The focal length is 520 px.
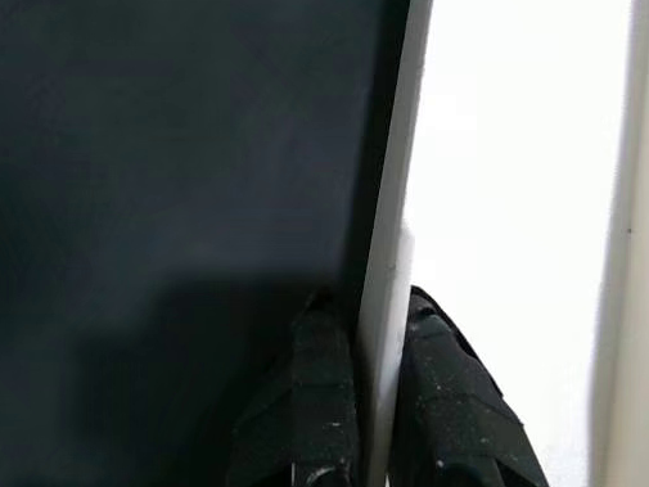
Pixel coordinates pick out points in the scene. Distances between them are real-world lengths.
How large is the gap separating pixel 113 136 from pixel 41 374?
5.3cm

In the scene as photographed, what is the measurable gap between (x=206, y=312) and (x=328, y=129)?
0.05 meters

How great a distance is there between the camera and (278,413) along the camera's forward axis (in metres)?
0.07

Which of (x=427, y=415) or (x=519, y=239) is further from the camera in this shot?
(x=519, y=239)

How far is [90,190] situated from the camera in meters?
0.11

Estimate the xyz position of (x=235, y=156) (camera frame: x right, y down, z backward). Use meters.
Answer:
(-0.020, -0.020, -0.119)

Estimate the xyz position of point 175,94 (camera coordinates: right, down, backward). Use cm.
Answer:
(-3.4, -3.4, -11.9)

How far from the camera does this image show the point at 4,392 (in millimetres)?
104

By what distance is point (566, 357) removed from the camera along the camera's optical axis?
0.439 feet

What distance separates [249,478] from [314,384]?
0.01 m

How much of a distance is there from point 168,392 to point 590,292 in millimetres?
110

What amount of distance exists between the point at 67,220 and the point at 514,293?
0.349 ft

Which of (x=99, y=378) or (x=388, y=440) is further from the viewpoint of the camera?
(x=99, y=378)

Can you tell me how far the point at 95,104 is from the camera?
0.382 ft

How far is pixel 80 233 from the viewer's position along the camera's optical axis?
0.367 feet

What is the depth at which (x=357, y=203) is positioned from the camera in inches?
4.76

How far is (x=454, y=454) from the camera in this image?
2.40 inches

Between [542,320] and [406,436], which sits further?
[542,320]

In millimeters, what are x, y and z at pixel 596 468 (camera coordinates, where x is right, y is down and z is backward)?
(68, 56, -131)

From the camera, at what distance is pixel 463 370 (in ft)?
0.23
